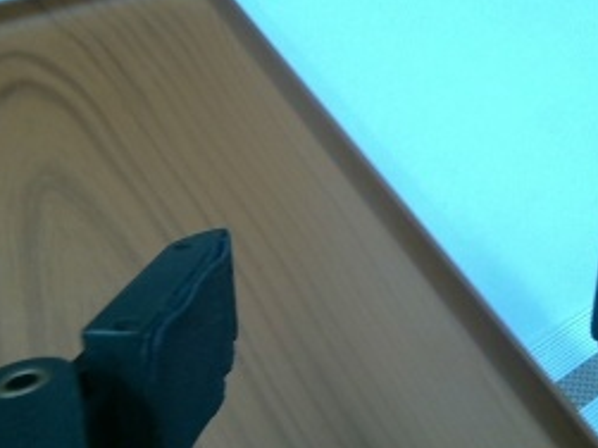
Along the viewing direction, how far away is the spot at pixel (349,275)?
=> 20.0 cm
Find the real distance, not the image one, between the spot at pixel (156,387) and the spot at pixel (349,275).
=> 13.7 cm
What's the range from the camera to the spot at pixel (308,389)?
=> 17.5 cm
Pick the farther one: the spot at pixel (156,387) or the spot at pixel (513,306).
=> the spot at pixel (513,306)
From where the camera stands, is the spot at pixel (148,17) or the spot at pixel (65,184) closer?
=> the spot at pixel (65,184)
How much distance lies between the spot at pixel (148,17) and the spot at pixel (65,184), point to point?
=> 12.3 cm
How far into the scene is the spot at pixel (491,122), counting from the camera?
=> 25.1 cm
